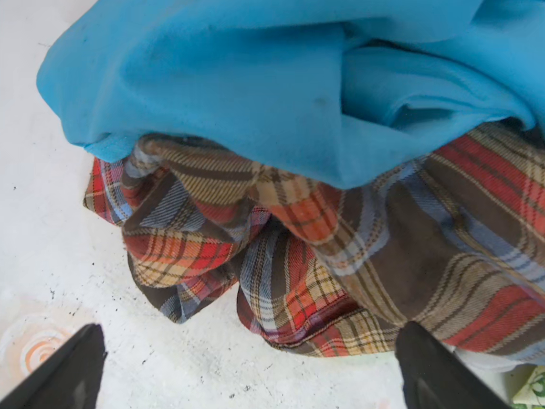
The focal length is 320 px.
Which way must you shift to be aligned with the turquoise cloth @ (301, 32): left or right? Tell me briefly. Right for the turquoise cloth @ (301, 32).
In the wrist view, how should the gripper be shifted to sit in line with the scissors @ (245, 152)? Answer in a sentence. I can't see the scissors here.
